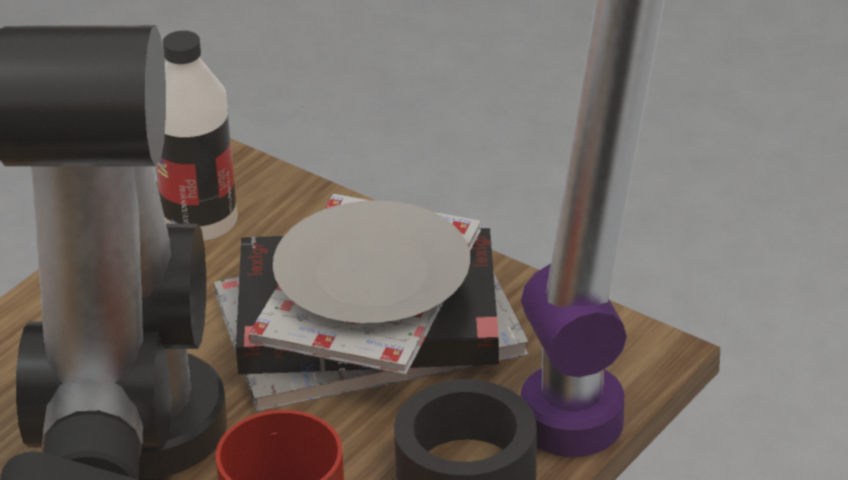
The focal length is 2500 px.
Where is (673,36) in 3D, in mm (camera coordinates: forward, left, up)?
(3503, -350, 285)

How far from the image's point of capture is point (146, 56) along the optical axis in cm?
157.7

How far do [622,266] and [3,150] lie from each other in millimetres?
1593

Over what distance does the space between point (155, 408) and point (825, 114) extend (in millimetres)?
1756

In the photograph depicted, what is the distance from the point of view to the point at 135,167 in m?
1.654

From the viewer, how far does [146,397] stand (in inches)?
69.50

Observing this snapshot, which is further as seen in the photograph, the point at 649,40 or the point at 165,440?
the point at 165,440

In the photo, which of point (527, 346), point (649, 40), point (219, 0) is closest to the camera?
point (649, 40)

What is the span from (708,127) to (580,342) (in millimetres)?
1565

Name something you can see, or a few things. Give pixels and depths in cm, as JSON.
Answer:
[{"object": "bottle", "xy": [195, 142], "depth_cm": 202.8}]

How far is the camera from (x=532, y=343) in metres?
1.973

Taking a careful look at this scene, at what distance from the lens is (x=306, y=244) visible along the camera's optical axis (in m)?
1.979

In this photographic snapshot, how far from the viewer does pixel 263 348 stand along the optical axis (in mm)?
1916

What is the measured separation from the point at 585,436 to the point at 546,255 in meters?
1.276

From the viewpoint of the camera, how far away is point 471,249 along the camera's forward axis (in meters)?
2.003

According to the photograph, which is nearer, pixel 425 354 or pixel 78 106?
pixel 78 106

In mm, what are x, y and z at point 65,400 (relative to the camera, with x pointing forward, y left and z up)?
(1751, 251, -113)

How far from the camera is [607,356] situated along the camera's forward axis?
5.964ft
